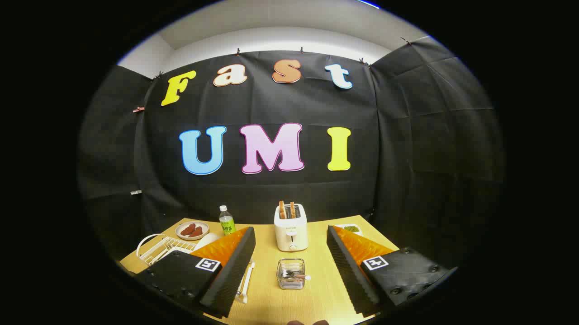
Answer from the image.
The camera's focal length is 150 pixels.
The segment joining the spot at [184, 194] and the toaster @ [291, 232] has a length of 74.8 cm.
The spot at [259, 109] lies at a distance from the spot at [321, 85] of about 44.3 cm.
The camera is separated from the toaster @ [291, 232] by 47.1 cm.
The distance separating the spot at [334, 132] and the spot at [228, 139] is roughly 61.1 cm.
